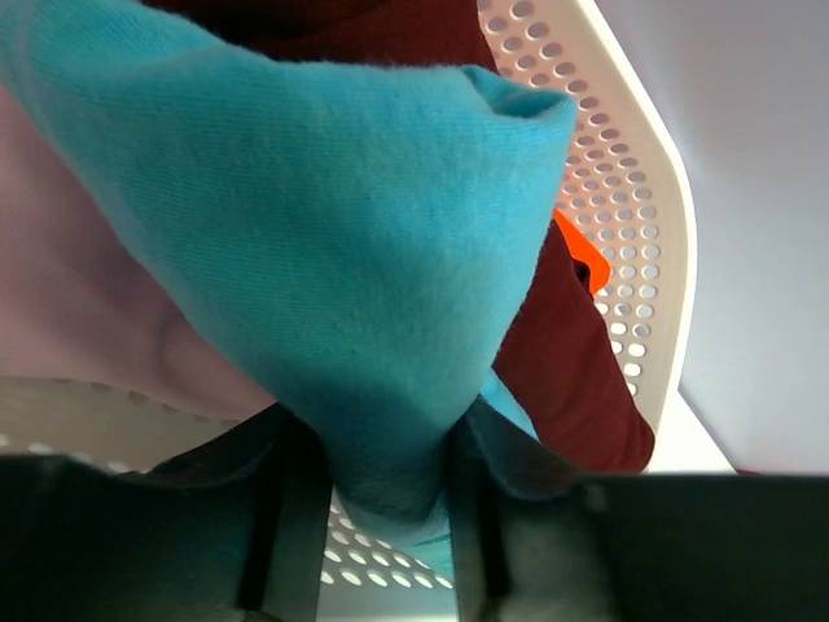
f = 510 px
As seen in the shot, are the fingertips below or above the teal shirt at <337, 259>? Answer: Below
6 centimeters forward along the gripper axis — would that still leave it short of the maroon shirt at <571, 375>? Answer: No
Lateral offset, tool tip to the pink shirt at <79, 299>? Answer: 8.2 centimeters left
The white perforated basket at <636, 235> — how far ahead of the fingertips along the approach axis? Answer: Roughly 13.8 centimeters
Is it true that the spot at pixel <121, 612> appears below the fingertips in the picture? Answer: Yes
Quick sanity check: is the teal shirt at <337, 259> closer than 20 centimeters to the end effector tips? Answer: Yes
